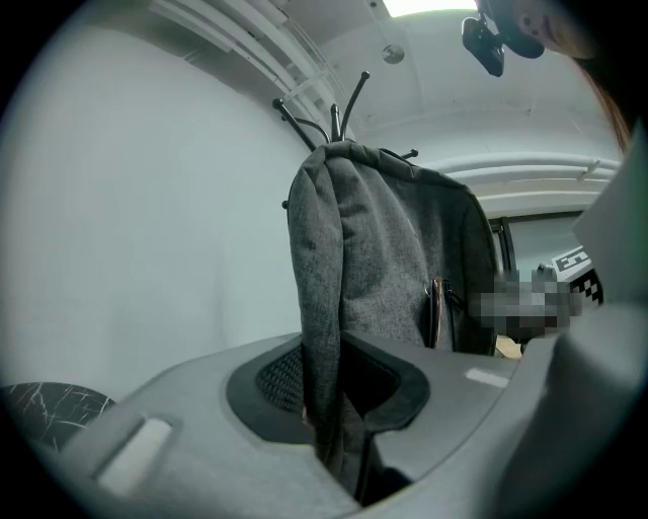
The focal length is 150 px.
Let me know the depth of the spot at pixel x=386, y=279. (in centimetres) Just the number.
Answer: 12.2
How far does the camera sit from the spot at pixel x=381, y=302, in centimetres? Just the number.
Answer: 11.4
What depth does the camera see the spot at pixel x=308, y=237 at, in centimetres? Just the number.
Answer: 9.5
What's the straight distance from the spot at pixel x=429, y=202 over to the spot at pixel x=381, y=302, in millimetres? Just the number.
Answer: 148
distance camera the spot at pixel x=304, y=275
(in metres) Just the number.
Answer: 0.090
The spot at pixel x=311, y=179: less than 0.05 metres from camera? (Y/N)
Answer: N
